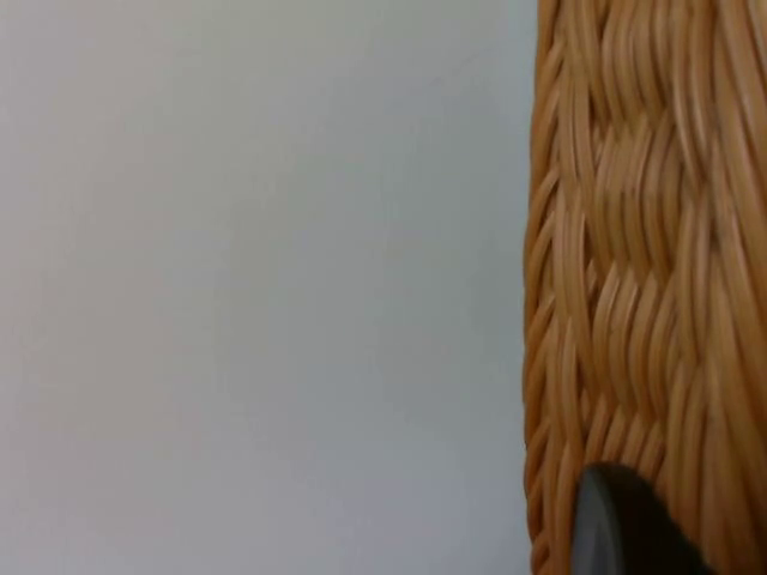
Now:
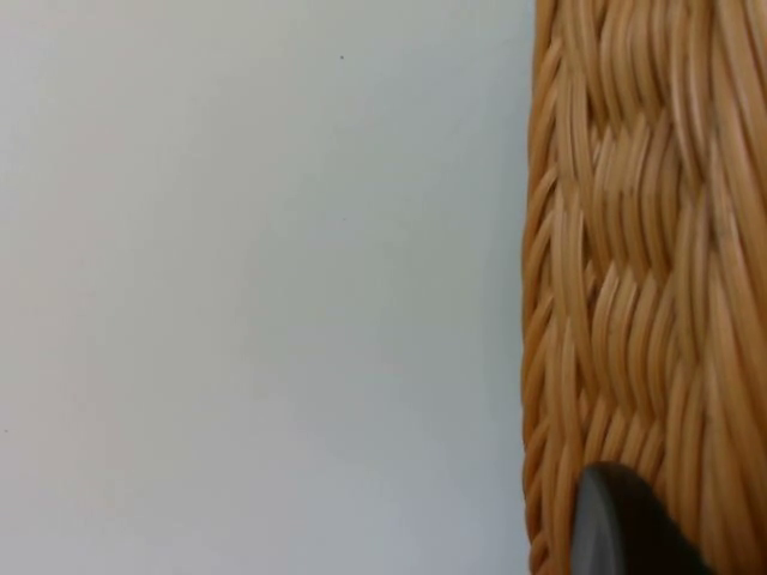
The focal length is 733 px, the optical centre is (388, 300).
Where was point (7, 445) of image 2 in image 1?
out of view
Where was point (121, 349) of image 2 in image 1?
[92, 284]
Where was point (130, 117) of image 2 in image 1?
[81, 49]
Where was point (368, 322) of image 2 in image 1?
[342, 248]
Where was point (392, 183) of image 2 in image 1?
[358, 105]
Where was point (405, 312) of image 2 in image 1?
[380, 236]
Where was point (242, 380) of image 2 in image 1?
[217, 310]
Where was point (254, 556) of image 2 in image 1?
[242, 480]
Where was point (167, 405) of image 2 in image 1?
[143, 337]
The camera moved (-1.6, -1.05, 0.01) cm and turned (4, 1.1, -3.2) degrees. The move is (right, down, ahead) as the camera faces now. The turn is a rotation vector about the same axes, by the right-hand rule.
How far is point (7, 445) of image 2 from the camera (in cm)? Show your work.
Match in image 1: out of view, so can't triangulate
Depth ~ 24.2 cm
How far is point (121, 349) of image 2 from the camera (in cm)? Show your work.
Match in image 1: (92, 284)
Lens distortion: small
With the camera's turn undone = (92, 284) rotated by (-4, -1.1, 3.2) degrees = (75, 318)
Parallax in x = 75 - 121 = -46 px
Pixels from centre = 75 - 388 = -313 px
Depth = (focal length * move right - pixels from centre * move ahead) / parallax = (733 * (-1.6) - (-313) * 0.01) / (-46) = (-1172.8 - (-3.13)) / (-46) = -1169.67 / (-46) = 25.4 cm
